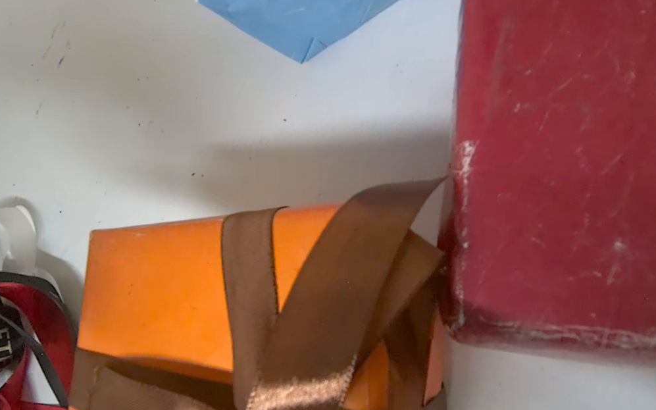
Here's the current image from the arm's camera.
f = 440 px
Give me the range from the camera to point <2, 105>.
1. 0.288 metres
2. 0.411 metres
2
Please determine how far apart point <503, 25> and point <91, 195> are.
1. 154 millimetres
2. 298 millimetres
2
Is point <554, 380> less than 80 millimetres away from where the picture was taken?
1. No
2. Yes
1
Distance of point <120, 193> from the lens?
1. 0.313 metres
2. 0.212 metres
1
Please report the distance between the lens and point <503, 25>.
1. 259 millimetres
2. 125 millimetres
2
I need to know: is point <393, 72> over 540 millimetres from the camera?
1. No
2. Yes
1
